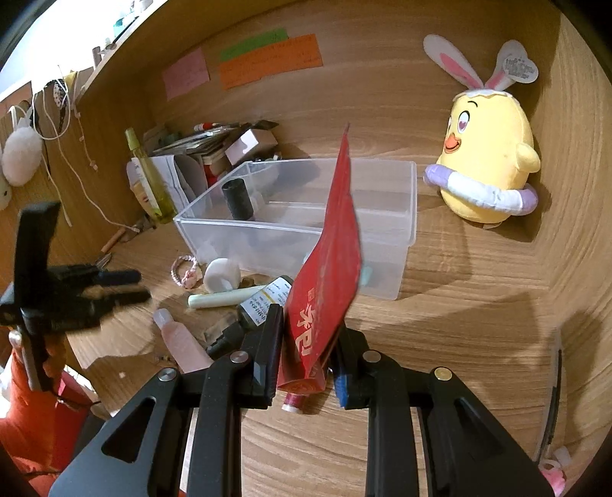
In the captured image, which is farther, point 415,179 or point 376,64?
point 376,64

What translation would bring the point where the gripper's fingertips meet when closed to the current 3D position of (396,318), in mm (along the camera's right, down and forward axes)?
(82, 20, 61)

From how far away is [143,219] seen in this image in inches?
18.92

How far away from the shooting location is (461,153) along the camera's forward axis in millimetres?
205

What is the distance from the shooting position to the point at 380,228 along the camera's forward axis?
0.937ft

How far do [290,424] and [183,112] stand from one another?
0.62 metres

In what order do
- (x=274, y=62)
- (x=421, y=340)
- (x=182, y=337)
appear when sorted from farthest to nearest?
(x=274, y=62) > (x=182, y=337) > (x=421, y=340)

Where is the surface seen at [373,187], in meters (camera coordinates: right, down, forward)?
(0.096, -0.089, 0.299)

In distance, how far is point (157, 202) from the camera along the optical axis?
410 millimetres

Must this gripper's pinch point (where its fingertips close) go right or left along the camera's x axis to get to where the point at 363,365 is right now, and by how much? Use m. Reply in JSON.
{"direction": "right", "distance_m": 0.021}

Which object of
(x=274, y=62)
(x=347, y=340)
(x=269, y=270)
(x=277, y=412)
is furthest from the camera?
(x=274, y=62)

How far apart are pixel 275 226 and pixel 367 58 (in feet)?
1.03

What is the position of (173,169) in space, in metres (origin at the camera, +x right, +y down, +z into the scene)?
(-0.223, -0.147, 0.350)

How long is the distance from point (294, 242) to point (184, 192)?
288 mm

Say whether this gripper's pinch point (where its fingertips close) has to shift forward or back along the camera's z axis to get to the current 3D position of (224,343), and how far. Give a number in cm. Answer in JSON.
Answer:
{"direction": "forward", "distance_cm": 4.7}

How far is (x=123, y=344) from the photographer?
8.53 inches

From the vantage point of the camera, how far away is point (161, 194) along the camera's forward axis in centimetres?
41.4

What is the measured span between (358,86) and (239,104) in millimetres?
237

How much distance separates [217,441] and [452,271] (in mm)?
248

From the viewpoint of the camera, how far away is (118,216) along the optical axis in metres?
0.44

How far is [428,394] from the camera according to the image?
0.06 metres

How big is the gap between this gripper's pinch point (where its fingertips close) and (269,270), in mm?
132

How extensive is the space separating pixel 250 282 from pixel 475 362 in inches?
9.35

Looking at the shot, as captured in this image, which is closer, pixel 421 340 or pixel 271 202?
pixel 421 340

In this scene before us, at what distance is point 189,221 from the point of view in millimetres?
243

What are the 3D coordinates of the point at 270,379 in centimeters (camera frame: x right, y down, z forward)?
(-1.0, 4.2, 7.0)

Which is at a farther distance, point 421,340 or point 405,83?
point 405,83
